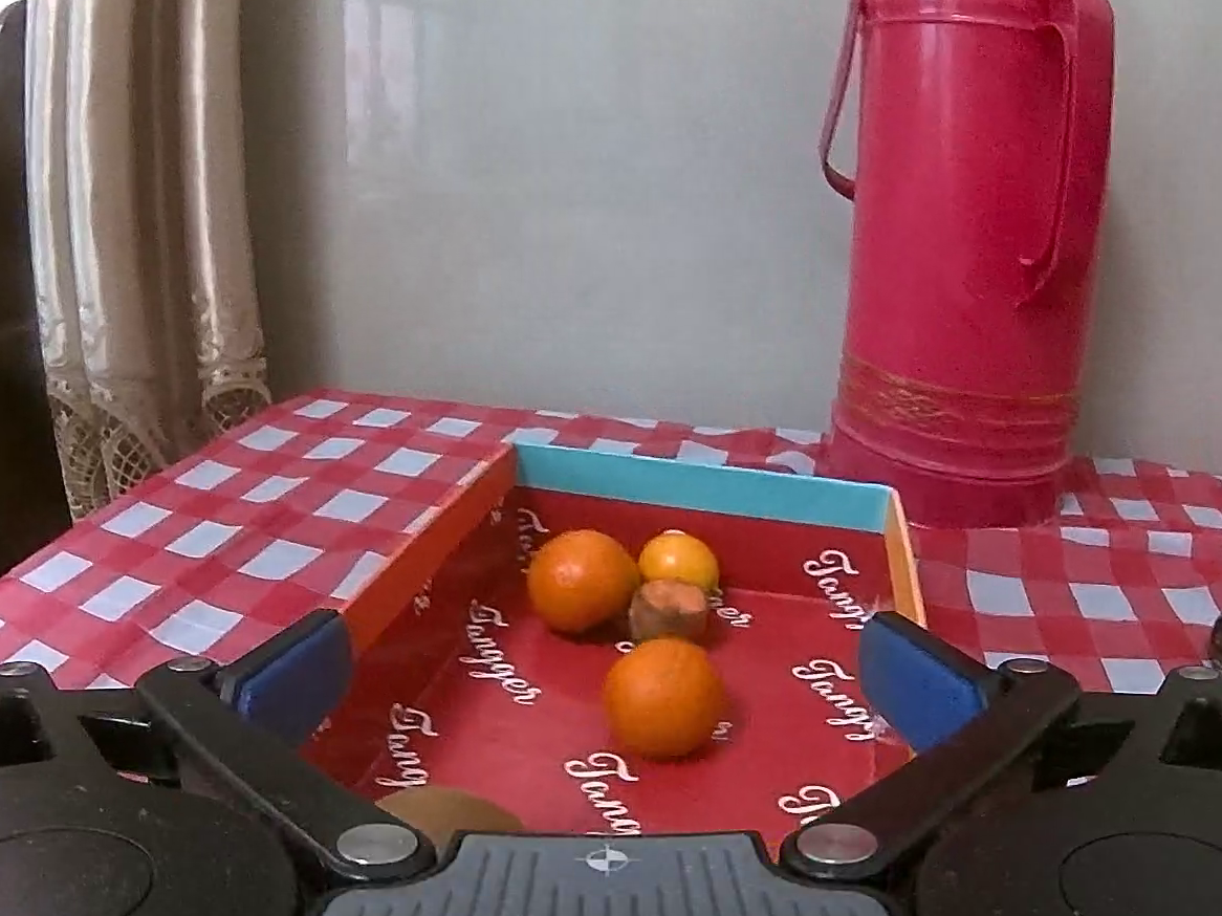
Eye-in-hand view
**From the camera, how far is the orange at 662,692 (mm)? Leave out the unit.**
231

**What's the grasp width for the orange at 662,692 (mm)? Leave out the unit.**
37

